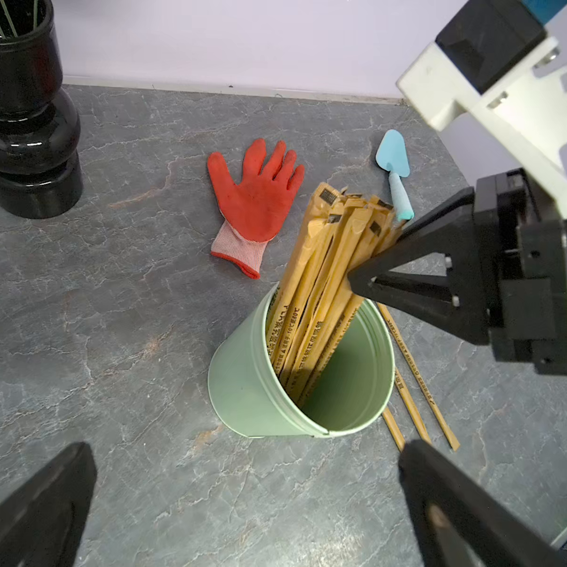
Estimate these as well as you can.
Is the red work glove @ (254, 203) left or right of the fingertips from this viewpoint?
right

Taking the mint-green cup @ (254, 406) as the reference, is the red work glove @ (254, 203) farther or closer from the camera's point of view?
farther

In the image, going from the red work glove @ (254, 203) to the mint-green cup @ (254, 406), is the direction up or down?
down

